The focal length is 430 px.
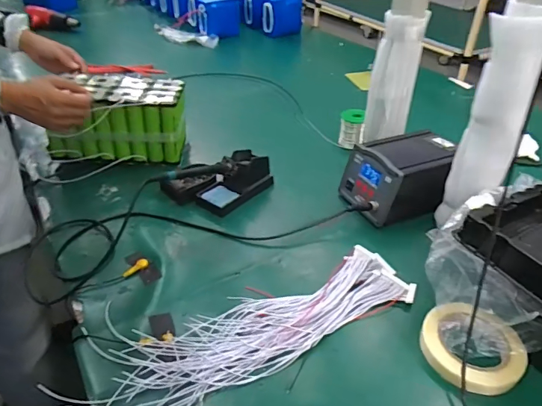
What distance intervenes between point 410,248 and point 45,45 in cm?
91.5

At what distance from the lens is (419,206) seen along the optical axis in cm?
71.0

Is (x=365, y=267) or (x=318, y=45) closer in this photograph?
(x=365, y=267)

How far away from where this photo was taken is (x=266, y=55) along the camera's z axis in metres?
1.678

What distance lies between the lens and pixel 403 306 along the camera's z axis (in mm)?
589

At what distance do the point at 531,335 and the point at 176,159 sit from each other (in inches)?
26.90

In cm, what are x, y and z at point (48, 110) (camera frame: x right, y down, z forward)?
(-39.4, -16.4, 74.8)

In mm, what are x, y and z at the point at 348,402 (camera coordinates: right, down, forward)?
(88, 226, 485)

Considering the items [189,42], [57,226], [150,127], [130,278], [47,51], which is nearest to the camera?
[130,278]

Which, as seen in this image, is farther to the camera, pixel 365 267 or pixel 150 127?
pixel 150 127

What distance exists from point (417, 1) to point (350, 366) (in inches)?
21.73

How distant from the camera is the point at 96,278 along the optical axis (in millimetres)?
626

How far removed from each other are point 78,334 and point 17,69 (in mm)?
1673

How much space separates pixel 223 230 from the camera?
75.6 centimetres

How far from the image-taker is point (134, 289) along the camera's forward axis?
60.9cm

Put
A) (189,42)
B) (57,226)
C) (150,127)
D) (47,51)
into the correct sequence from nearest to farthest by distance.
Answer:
1. (57,226)
2. (150,127)
3. (47,51)
4. (189,42)

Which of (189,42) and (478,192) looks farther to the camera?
(189,42)

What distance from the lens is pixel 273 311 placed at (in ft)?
1.867

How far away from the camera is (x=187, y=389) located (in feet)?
1.585

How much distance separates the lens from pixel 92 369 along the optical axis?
1.655 feet

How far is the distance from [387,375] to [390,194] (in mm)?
289

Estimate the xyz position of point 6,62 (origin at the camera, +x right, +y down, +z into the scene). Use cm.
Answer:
(-109.0, -58.1, 173.0)

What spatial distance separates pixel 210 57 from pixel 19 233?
1.021 meters
